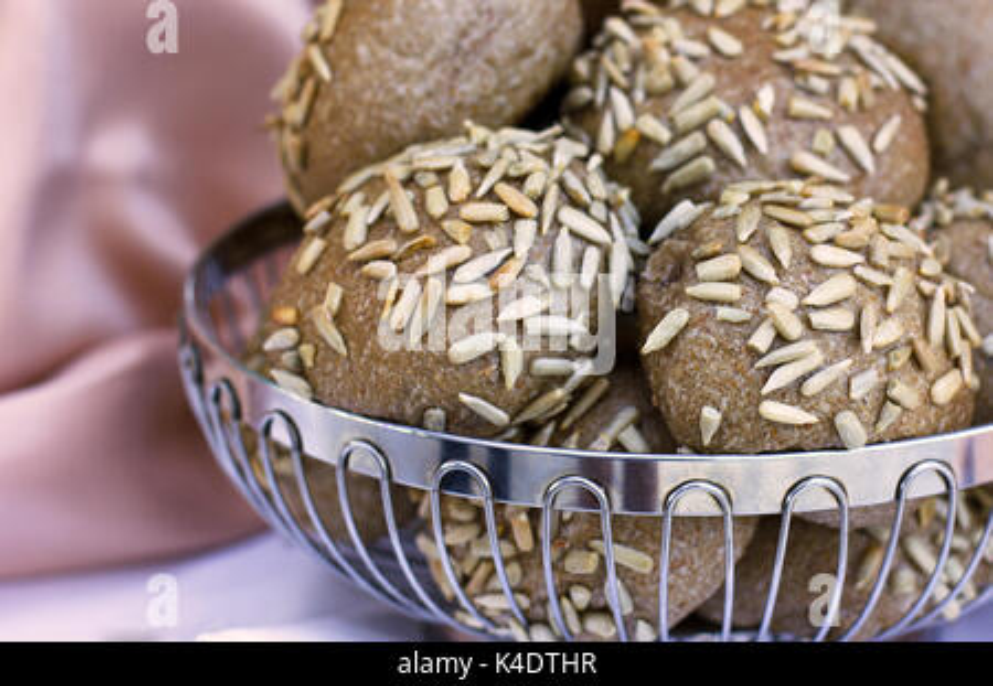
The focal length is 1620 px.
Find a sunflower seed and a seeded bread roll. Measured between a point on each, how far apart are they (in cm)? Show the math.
Sunflower seed: at (554, 325), depth ~ 30.3 cm
Seeded bread roll: at (457, 285), depth ~ 30.4 cm
Gap in the image plane ~ 2.0 cm
Depth gap = 30.4 - 30.3 = 0.1 cm
Distance = sqrt(gap in the image plane**2 + depth gap**2) = sqrt(2.0**2 + 0.1**2) = 2.0 cm
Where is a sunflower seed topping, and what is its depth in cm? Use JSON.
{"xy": [786, 413], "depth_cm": 29.4}
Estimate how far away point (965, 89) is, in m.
0.36
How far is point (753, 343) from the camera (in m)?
0.29
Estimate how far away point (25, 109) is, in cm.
39.5
